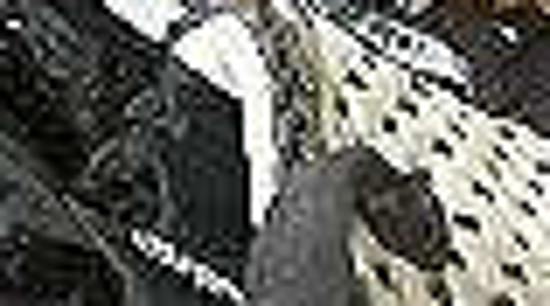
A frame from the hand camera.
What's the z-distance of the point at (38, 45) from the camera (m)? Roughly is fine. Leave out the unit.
0.21
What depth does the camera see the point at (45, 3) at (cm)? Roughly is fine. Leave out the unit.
22
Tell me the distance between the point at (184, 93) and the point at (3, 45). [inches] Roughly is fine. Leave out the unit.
3
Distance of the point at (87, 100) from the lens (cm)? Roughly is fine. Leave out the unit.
22
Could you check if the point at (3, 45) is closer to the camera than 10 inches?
yes
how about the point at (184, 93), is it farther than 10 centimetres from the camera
yes
